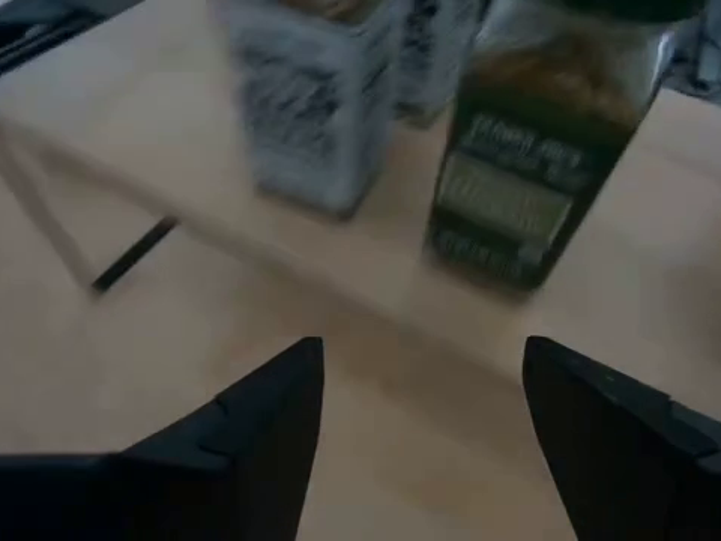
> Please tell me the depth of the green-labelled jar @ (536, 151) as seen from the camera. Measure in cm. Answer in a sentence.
The distance between the camera and the green-labelled jar @ (536, 151) comes out to 11.3 cm.
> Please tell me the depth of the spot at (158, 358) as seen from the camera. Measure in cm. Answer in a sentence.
The distance between the camera and the spot at (158, 358) comes out to 31.3 cm.
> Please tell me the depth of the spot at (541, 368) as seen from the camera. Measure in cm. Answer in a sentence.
The distance between the camera and the spot at (541, 368) comes out to 9.3 cm.
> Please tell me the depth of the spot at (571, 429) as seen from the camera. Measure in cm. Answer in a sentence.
The distance between the camera and the spot at (571, 429) comes out to 8.2 cm.
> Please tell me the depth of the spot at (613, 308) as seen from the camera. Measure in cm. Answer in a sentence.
The distance between the camera and the spot at (613, 308) comes out to 17.0 cm.
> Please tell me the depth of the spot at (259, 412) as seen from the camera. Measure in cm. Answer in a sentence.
The distance between the camera and the spot at (259, 412) comes out to 7.0 cm.
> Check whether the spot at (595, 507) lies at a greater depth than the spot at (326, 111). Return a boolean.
false
